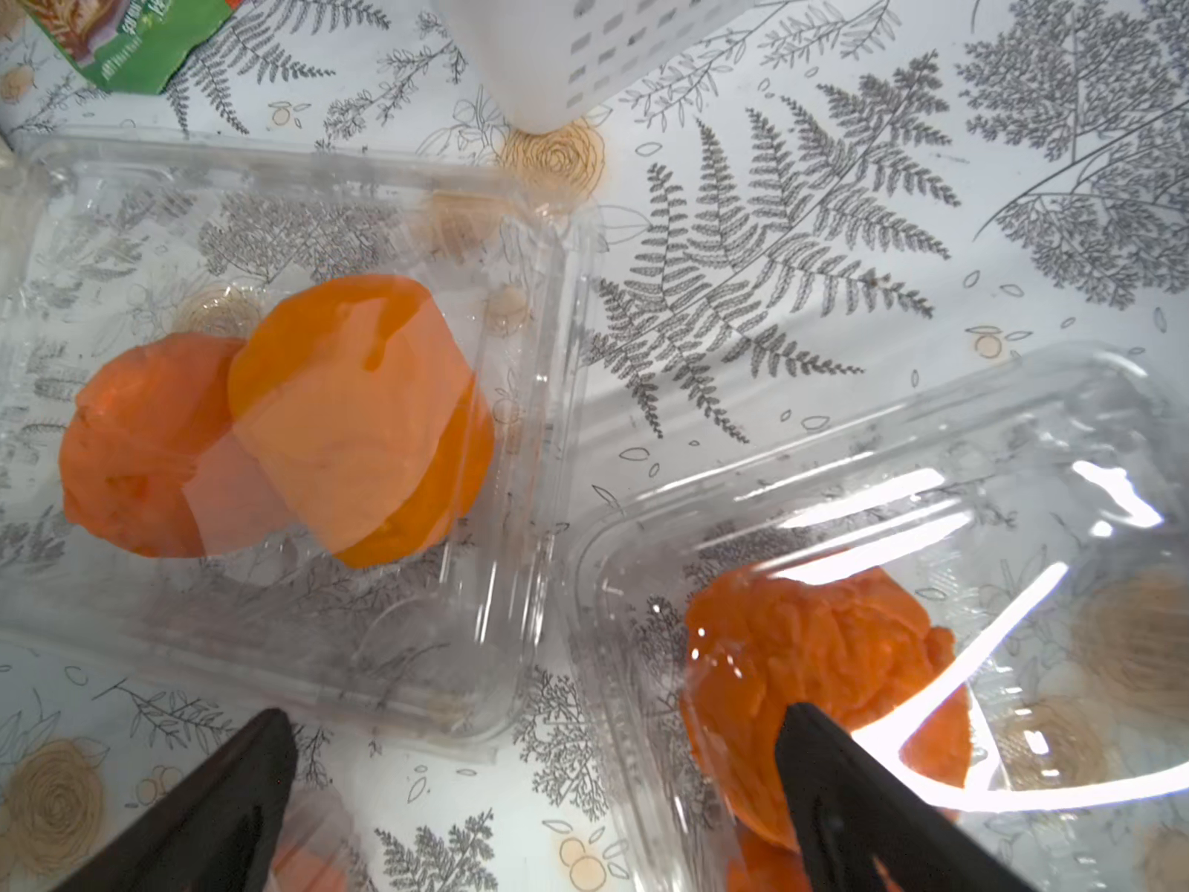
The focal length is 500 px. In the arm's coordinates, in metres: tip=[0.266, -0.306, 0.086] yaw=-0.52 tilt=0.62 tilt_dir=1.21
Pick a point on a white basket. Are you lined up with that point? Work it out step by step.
White basket: pixel (554, 53)
Where the gripper would land if it went straight down: (554, 637)
Gap right in the image ≈ 0.005 m
Gap up in the image ≈ 0.156 m
Image right, in the arm's axes = (cos(yaw), sin(yaw)) = (cos(-0.52), sin(-0.52)) = (0.868, -0.497)
Image up, in the arm's axes = (-sin(yaw), cos(yaw)) = (0.497, 0.868)
Move = gap right · image right + gap up · image up = 0.005 · (0.868, -0.497) + 0.156 · (0.497, 0.868) = (0.082, 0.133) m
Goal = tip + move = (0.266, -0.306) + (0.082, 0.133) = (0.348, -0.173) m
Length of the move = √(0.082² + 0.133²) = 0.156 m
Lined up (within 0.02 m)? 0.156 ≥ 0.02, so no
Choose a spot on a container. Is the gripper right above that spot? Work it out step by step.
Container: pixel (148, 239)
Where the gripper would land if it went straight down: (554, 637)
Gap right in the image ≈ -0.168 m
Gap up in the image ≈ 0.145 m
Image right, in the arm's axes = (cos(yaw), sin(yaw)) = (cos(-0.52), sin(-0.52)) = (0.868, -0.497)
Image up, in the arm's axes = (-sin(yaw), cos(yaw)) = (0.497, 0.868)
Move = gap right · image right + gap up · image up = -0.168 · (0.868, -0.497) + 0.145 · (0.497, 0.868) = (-0.074, 0.209) m
Goal = tip + move = (0.266, -0.306) + (-0.074, 0.209) = (0.192, -0.097) m
Length of the move = √((-0.074)² + 0.209²) = 0.222 m
Lined up (within 0.02 m)? 0.222 ≥ 0.02, so no
